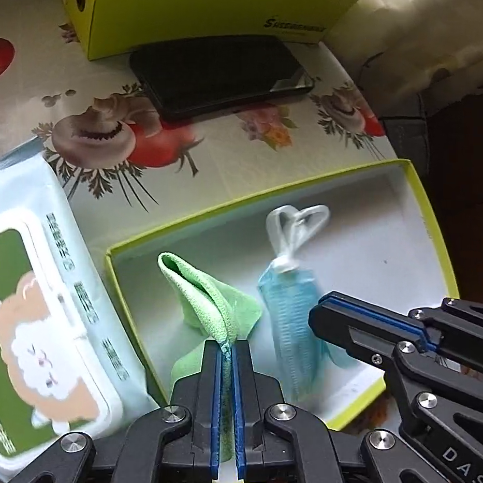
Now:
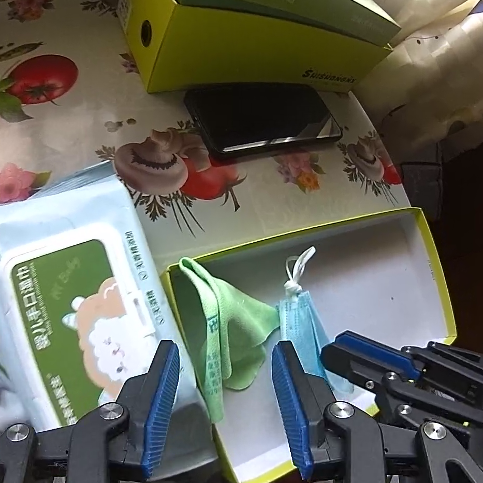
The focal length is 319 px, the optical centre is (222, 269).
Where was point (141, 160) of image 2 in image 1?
[82, 133]
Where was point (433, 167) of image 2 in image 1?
[416, 121]
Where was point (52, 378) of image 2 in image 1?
out of view
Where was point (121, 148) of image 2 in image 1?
[60, 123]
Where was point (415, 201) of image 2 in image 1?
[402, 154]
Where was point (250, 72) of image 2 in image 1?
[202, 25]
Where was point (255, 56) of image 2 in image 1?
[206, 6]
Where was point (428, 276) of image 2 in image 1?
[423, 234]
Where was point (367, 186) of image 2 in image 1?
[347, 139]
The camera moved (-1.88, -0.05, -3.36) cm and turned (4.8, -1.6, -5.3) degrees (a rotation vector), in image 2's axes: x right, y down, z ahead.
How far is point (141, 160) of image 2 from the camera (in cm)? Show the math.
Match in image 1: (82, 133)
Lens distortion: too large to triangulate
Depth by eye ≈ 23.0 cm
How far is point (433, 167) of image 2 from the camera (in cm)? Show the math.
Match in image 1: (416, 121)
Lens distortion: too large to triangulate
Depth by eye ≈ 62.6 cm
